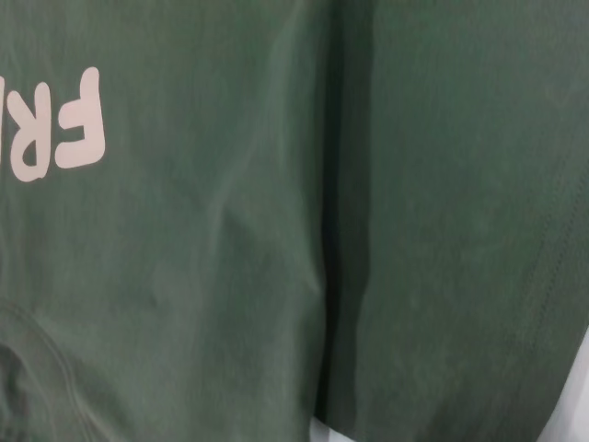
Question: Figure out whether the spot at pixel column 421, row 176 or the lettering at column 92, row 131 is nearer the camera.
Answer: The spot at pixel column 421, row 176

Question: How far from the camera would you say the spot at pixel column 144, row 179 is? In m, please. A rough figure will do.
Answer: Around 0.26 m

Question: Can you tell how far the shirt at column 231, row 239 is from the camera? In m, please. A rough figure will do.
Answer: Around 0.23 m

Question: What's the z-distance of the spot at pixel column 252, row 173 from the camera? In m, please. A rough figure will do.
Answer: Around 0.22 m

Question: At what distance from the camera does the spot at pixel column 524, row 316 appear? In m, please. A rough figure will do.
Answer: Around 0.18 m

Question: Quick sanity check: the spot at pixel column 184, row 247 more than 0.1 m out from the camera?
Answer: Yep

Question: Compared with the spot at pixel column 296, row 203, is the spot at pixel column 548, row 317 farther from the camera?
Answer: Nope

